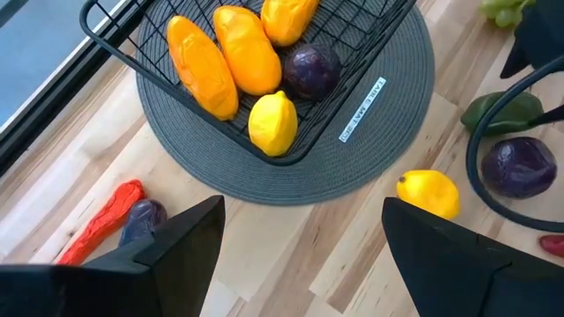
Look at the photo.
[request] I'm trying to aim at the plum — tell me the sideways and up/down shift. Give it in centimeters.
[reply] About 1.7 centimetres to the right and 4.1 centimetres up.
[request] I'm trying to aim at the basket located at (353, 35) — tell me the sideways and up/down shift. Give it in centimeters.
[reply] About 7.8 centimetres to the right and 8.2 centimetres up.
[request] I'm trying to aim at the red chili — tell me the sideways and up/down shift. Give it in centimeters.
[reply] About 20.0 centimetres to the left and 10.5 centimetres down.
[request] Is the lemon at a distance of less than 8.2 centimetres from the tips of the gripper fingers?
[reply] No
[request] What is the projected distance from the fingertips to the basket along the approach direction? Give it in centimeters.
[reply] Something like 30.2 centimetres.
